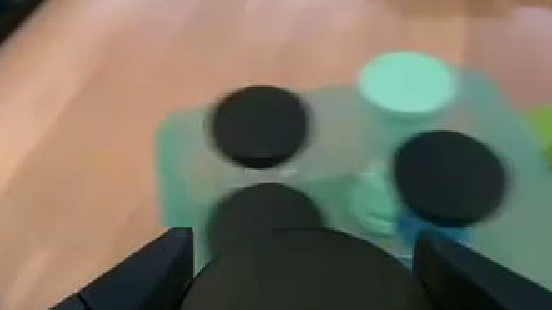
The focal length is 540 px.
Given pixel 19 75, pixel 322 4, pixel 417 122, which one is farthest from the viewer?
pixel 322 4

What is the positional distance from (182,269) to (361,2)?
0.432 meters

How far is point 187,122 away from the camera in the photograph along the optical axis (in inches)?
11.37

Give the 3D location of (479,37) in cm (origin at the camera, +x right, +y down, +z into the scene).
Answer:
(16.3, -9.5, 44.2)

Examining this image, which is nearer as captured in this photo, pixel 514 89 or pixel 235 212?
pixel 235 212

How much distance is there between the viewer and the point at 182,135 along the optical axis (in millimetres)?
287

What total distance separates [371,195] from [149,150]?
0.508 feet

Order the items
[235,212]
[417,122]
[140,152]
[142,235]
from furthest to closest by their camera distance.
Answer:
[140,152], [142,235], [417,122], [235,212]

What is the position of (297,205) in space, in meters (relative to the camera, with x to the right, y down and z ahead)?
(0.008, 0.019, 0.204)

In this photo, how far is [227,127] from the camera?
23.6cm

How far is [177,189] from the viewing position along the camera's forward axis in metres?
0.271

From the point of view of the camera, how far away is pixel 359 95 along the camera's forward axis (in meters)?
0.258

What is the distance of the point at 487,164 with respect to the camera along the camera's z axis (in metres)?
0.218

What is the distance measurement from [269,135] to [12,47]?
0.333 m

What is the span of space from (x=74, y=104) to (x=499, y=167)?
31.1 centimetres

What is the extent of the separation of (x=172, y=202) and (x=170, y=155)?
2.7cm

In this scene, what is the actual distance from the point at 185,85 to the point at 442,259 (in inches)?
13.61

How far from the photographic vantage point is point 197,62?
17.16 inches

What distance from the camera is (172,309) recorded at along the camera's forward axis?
86 mm

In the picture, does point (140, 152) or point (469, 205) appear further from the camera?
point (140, 152)

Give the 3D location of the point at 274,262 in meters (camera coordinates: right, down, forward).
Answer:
(0.000, 0.018, 0.090)

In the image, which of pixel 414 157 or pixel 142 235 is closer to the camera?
pixel 414 157

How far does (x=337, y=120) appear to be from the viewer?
1.055 ft
